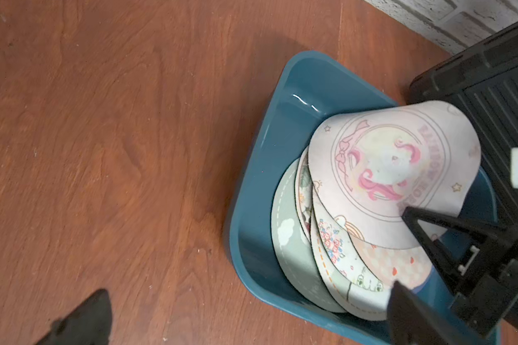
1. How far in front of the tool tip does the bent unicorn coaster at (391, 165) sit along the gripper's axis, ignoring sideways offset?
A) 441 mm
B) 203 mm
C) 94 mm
B
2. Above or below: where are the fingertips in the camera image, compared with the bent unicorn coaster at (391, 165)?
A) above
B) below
B
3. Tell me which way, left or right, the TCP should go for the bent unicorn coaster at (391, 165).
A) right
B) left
A
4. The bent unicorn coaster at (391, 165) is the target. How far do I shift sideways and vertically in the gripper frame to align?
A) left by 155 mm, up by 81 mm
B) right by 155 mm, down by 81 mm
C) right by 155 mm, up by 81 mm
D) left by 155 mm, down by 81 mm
B
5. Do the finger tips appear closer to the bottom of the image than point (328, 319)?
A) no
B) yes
A
